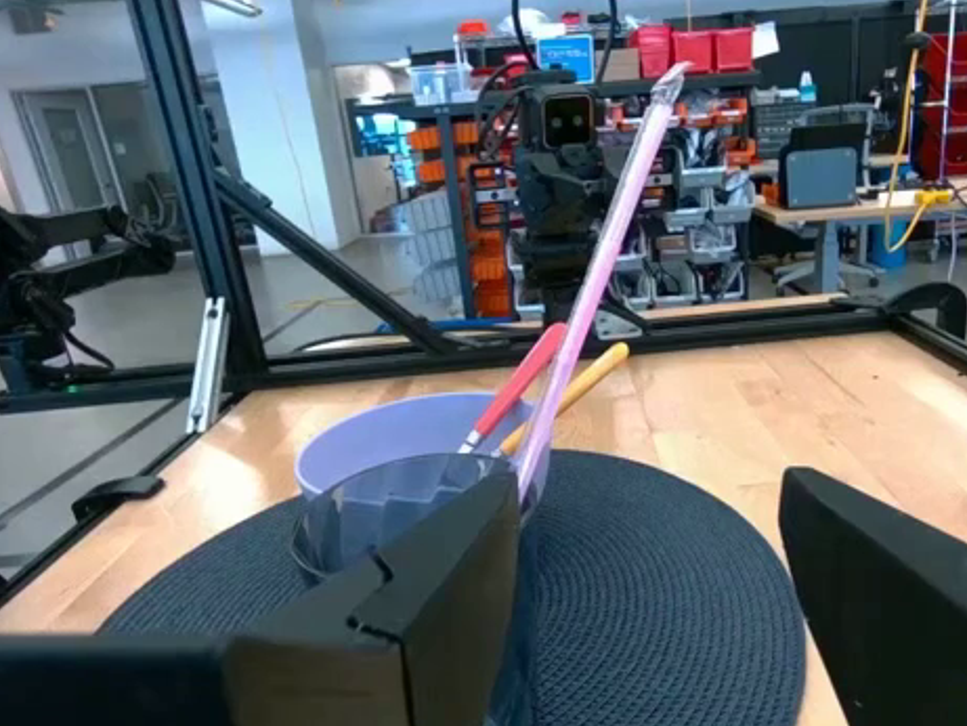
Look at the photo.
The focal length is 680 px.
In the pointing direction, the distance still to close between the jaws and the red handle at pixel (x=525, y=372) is 12.7 inches.
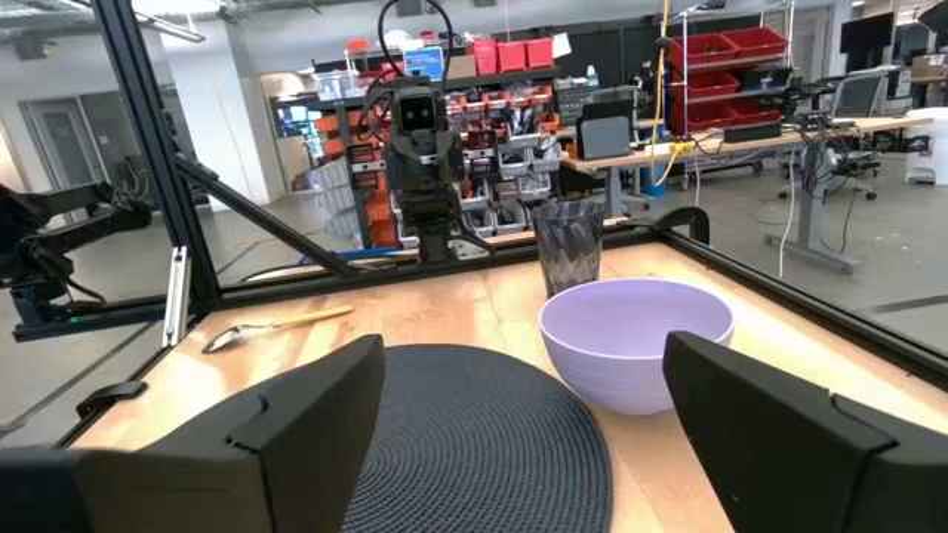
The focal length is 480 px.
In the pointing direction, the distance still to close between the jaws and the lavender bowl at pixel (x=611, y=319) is 12.1 inches.
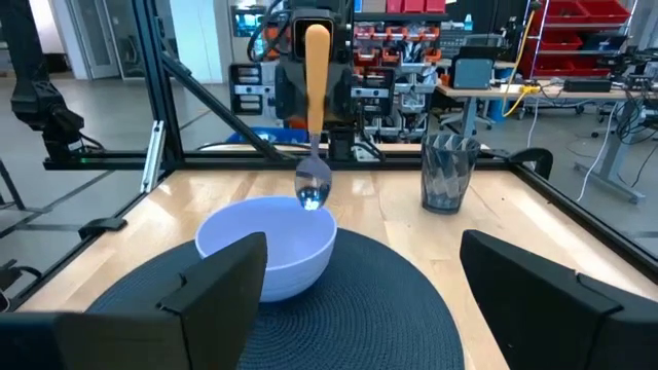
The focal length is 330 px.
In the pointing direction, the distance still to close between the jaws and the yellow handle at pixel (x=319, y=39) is 7.7 inches.
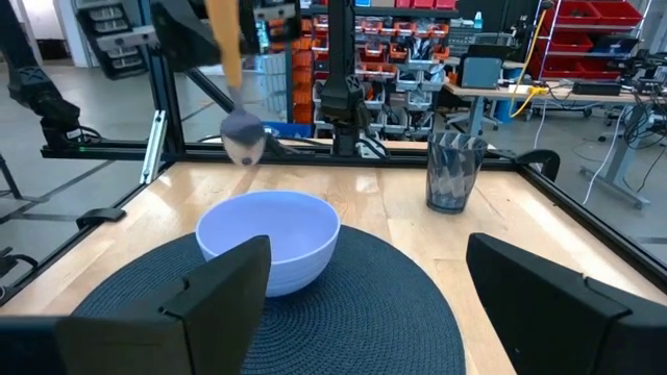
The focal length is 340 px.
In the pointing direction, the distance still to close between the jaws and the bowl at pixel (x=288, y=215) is 11.4 inches.
